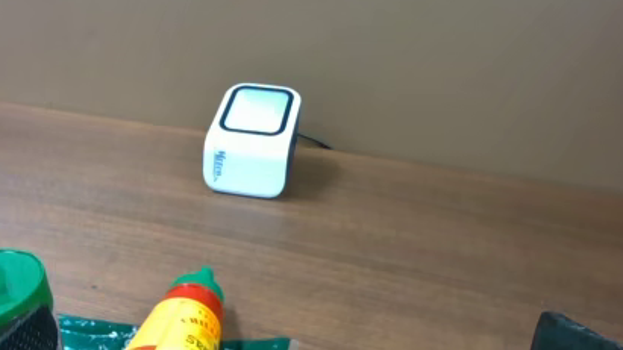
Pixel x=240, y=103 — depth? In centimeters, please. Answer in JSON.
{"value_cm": 54.8}
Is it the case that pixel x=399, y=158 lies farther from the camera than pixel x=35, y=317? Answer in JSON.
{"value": true}
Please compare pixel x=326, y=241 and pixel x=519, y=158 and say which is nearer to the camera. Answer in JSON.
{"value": "pixel x=326, y=241"}
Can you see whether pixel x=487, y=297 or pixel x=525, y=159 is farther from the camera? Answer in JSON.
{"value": "pixel x=525, y=159"}
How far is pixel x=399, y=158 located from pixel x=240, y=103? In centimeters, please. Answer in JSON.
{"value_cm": 22.2}
